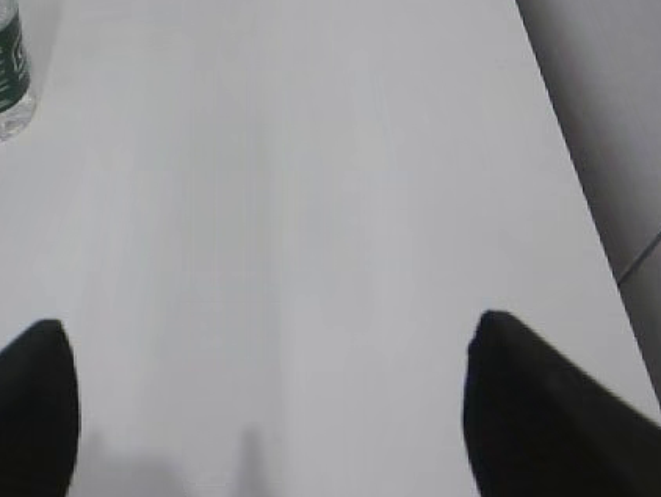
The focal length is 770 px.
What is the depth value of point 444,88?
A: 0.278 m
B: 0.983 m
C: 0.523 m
C
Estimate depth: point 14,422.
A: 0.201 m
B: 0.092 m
B
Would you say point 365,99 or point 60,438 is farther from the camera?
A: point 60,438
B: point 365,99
B
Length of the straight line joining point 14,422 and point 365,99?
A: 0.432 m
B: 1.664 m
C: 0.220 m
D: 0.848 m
A
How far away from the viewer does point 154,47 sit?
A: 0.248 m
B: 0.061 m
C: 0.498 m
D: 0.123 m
C
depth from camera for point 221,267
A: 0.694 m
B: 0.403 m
B
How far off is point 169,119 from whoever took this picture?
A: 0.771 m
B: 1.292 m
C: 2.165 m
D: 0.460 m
D
